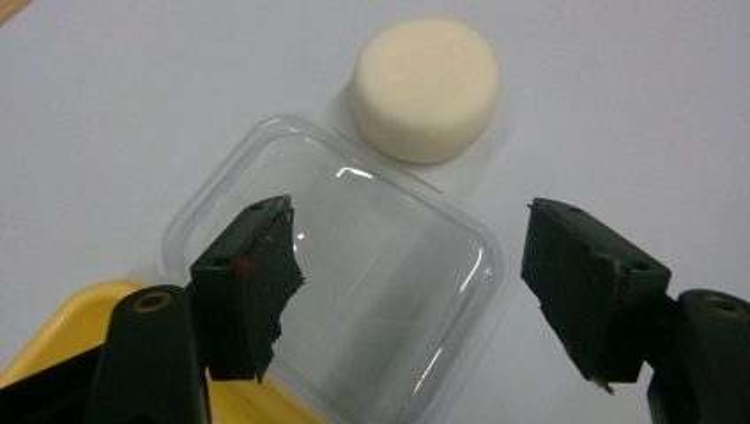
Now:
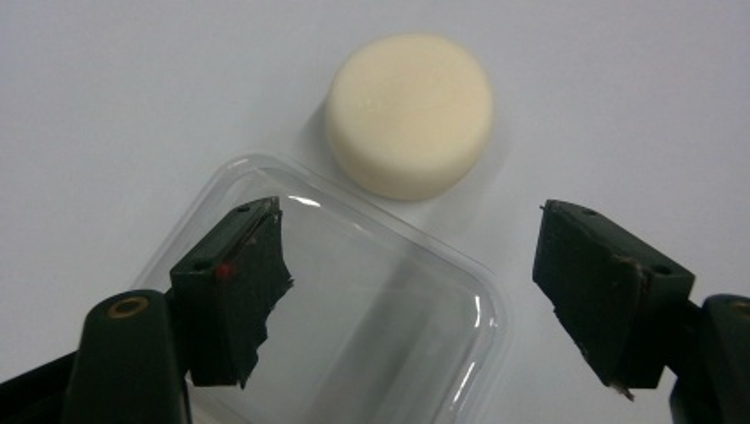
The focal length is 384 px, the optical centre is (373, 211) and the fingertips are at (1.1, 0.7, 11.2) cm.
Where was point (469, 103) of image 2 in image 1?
[477, 73]
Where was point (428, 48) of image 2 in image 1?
[444, 28]
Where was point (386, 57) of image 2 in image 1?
[406, 33]
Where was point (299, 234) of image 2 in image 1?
[325, 192]
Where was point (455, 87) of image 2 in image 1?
[466, 60]
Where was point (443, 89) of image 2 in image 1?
[455, 61]
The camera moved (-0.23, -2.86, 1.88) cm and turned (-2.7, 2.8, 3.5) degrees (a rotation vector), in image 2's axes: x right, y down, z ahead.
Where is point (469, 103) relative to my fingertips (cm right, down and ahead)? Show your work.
In image 1: (477, 73)
Lens distortion: small
With the camera's turn undone = (477, 73) rotated by (2.7, -2.8, -3.5) degrees = (450, 48)
Disparity in y = 48 − 103 = -55 px
Pixels from centre = 48 − 211 = -163 px
Depth = (focal length × move down − pixels from centre × move ahead) / disparity = (384 × (-2.86) − (-163) × 1.88) / (-55) = (-1098.24 − (-306.44)) / (-55) = -791.8 / (-55) = 14.4 cm
Right of the camera = (x − centre x) × depth / focal length = (469 − 373) × 14.4 / 384 = 3.6 cm
Down from the camera = (y − centre y) × depth / focal length = (103 − 211) × 14.4 / 384 = -4.0 cm
From the fingertips = (right, down, depth) − fingertips = (3.6, -4.0, 14.4) − (1.1, 0.7, 11.2) = (2.5, -4.7, 3.2) cm
Would closing now pinch that exact spot? no
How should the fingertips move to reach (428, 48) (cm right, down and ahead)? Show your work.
In image 1: (444, 28)
Lens distortion: small
With the camera's turn undone = (444, 28) rotated by (2.7, -2.8, -3.5) degrees = (414, 3)
Disparity in y = 3 − 48 = -45 px
Pixels from centre = 3 − 211 = -208 px
Depth = (focal length × move down − pixels from centre × move ahead) / disparity = (384 × (-2.86) − (-208) × 1.88) / (-45) = (-1098.24 − (-391.04)) / (-45) = -707.2 / (-45) = 15.7 cm
Right of the camera = (x − centre x) × depth / focal length = (428 − 373) × 15.7 / 384 = 2.2 cm
Down from the camera = (y − centre y) × depth / focal length = (48 − 211) × 15.7 / 384 = -6.7 cm
From the fingertips = (right, down, depth) − fingertips = (2.2, -6.7, 15.7) − (1.1, 0.7, 11.2) = (1.1, -7.4, 4.5) cm
Would closing now pinch that exact spot? no
